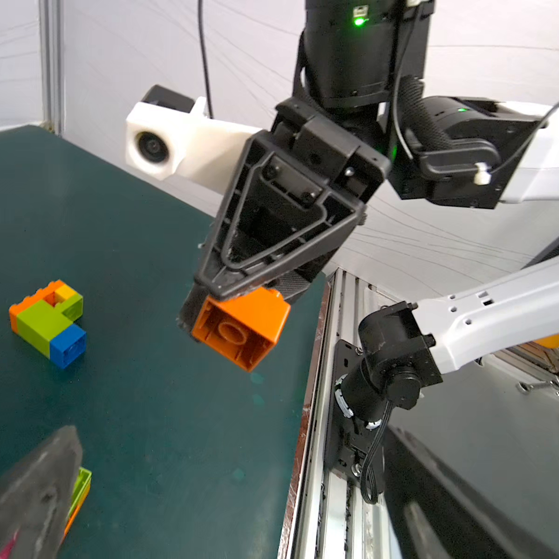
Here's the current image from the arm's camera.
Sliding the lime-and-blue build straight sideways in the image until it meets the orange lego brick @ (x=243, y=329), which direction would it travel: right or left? right
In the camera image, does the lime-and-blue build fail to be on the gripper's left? no
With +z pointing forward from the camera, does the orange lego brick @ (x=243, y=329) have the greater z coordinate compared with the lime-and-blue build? no
